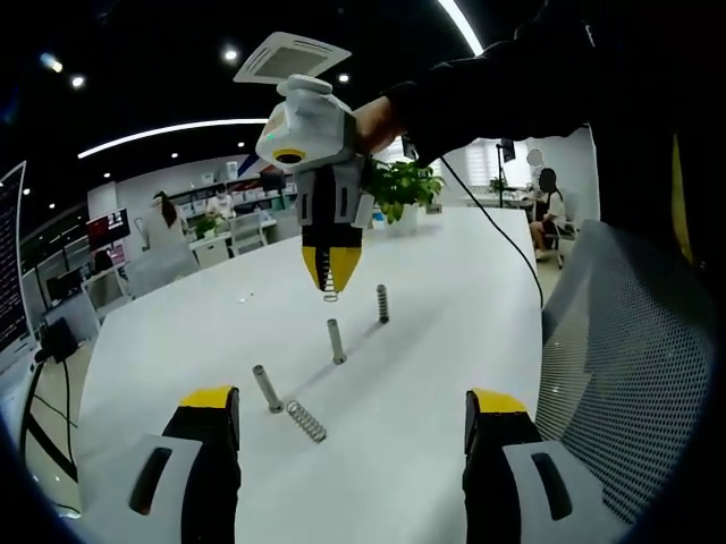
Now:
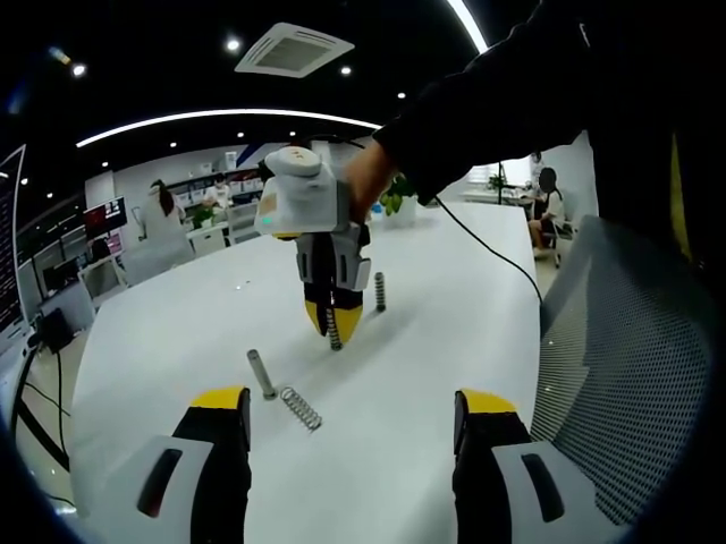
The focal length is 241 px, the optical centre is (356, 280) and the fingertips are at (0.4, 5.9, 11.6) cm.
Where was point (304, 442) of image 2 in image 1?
[309, 454]
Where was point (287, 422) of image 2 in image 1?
[293, 435]
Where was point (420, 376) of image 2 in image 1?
[424, 386]
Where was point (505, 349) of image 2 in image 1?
[508, 356]
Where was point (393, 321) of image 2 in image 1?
[396, 332]
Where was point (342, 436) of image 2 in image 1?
[348, 448]
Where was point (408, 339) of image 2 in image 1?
[413, 348]
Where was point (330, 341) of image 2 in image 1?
[333, 355]
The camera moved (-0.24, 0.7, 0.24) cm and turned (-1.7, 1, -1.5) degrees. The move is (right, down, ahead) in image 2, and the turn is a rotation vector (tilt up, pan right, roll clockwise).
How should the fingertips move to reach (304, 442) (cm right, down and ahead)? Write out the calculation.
Same point in image 1: (309, 454)
Lens distortion: too large to triangulate
Depth ≈ 16.5 cm
Right of the camera ≈ -4.3 cm
Down from the camera ≈ 13.6 cm
From the fingertips = (right, down, depth) - fingertips = (-4.3, 13.6, 16.5) - (0.4, 5.9, 11.6) = (-4.7, 7.7, 4.9) cm
Between the fingers? no
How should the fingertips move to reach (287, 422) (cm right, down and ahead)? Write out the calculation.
Same point in image 1: (293, 435)
Lens distortion: too large to triangulate
Depth ≈ 18.5 cm
Right of the camera ≈ -6.3 cm
Down from the camera ≈ 12.9 cm
From the fingertips = (right, down, depth) - fingertips = (-6.3, 12.9, 18.5) - (0.4, 5.9, 11.6) = (-6.7, 7.0, 6.9) cm
Between the fingers? no
